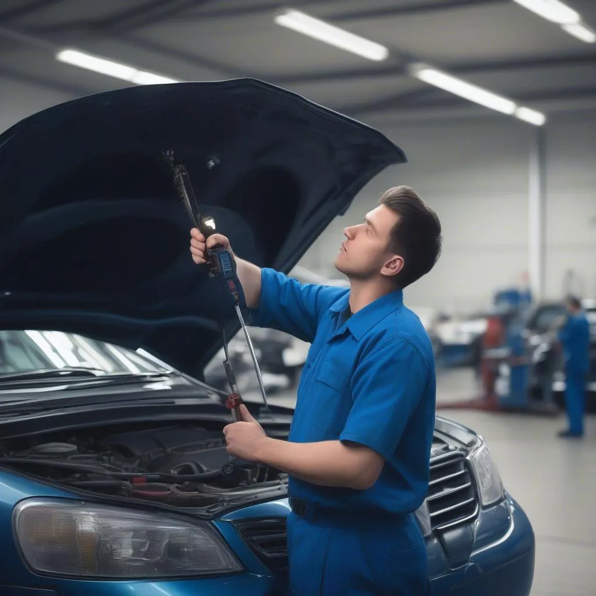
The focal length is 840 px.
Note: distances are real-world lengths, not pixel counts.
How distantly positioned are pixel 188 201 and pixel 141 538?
92 centimetres

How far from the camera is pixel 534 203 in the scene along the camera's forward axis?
16500 mm

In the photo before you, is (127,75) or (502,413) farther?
(127,75)

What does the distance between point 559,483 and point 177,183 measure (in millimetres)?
4604

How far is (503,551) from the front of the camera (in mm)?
2400

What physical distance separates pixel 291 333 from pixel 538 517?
3.27m

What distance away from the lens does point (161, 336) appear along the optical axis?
2969 mm

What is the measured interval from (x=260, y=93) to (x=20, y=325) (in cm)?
115

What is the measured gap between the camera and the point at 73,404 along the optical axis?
262 cm

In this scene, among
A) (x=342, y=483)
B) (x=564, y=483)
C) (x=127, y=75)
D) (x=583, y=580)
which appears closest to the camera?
(x=342, y=483)

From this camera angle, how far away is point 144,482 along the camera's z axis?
8.33ft

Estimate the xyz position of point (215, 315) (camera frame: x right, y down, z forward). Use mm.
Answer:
(-285, 61, 2908)

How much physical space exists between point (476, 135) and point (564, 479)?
11982 millimetres

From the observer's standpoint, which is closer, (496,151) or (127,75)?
(127,75)

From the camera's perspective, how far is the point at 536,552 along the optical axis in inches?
171

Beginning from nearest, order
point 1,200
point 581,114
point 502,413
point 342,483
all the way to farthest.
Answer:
point 342,483, point 1,200, point 502,413, point 581,114

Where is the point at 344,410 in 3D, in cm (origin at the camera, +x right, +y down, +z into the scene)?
(10, 25, 188)

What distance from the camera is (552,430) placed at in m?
8.60

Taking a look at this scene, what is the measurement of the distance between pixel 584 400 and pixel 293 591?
23.2 feet

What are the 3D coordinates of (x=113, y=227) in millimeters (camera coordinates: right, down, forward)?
(-559, -213, 2549)

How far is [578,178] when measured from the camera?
16.2 metres

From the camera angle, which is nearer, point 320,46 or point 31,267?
point 31,267

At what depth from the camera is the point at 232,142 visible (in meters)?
2.43
